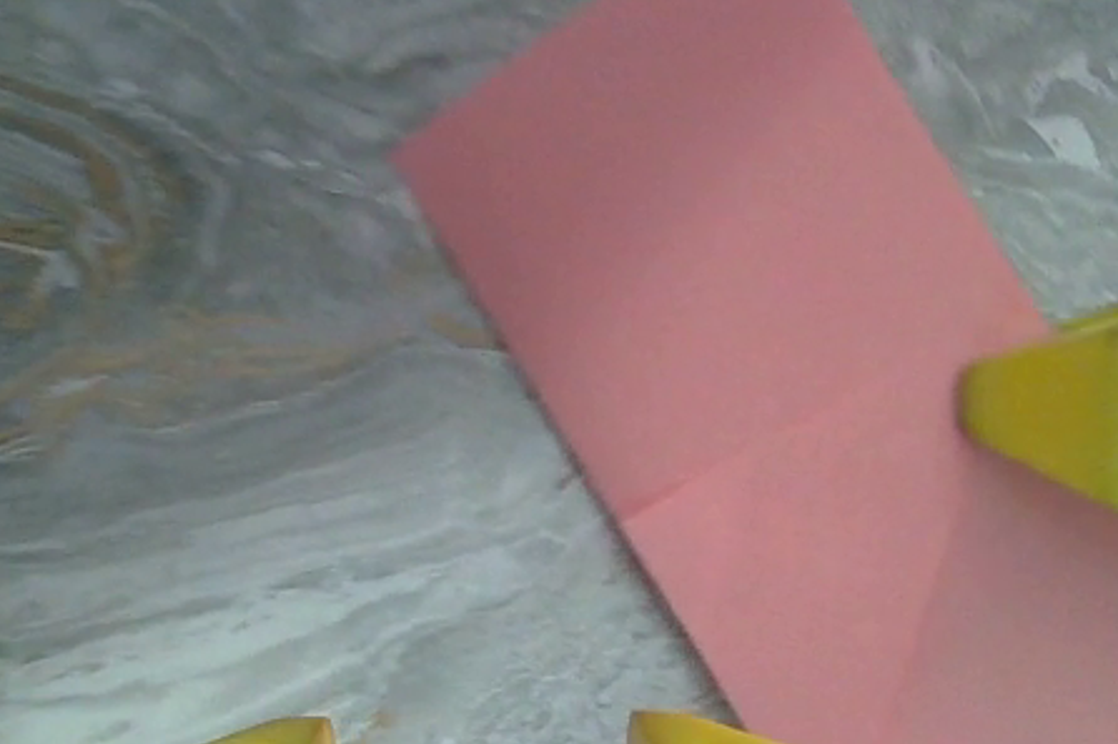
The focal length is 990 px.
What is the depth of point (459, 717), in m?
0.210
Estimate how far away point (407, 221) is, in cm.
22.7
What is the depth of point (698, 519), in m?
0.228
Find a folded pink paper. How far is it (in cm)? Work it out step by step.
Position in the image: (778, 299)
Opposite edges: (629, 546), (1028, 295)
Apparent size = √((1028 − 629)² + (546 − 295)²) = 471 px
True size ≈ 10.1 cm
Distance = focal length × true size / apparent size = 990 × 10.1 / 471 = 21.2 cm
